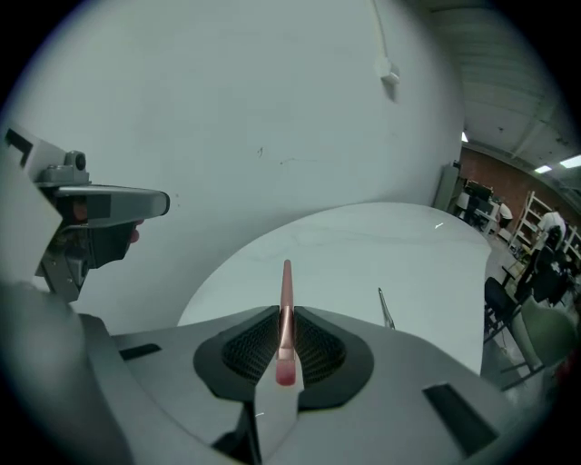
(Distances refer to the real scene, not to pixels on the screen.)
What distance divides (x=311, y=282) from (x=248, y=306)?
0.121 m

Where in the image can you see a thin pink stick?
[285,291]

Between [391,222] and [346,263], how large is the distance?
295 millimetres

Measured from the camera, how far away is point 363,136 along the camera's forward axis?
0.397 metres

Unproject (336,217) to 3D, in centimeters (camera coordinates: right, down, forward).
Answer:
(16.7, -7.1, 45.9)

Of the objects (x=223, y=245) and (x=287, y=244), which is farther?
(x=223, y=245)

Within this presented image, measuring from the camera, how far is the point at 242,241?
439 mm

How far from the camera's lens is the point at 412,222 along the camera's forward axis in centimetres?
42.2

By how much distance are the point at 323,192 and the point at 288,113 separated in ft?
0.893

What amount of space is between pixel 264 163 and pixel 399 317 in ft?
1.484

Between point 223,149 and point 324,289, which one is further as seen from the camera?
point 223,149

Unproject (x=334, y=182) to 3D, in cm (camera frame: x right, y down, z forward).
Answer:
(16.5, -19.9, 45.7)

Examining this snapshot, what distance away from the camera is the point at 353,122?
14.07 inches

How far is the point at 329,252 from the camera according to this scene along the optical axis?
0.317 m

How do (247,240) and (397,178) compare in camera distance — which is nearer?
(247,240)

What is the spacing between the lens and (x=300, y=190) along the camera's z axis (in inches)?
16.81

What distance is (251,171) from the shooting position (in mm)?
345

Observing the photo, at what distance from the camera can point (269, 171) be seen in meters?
0.363
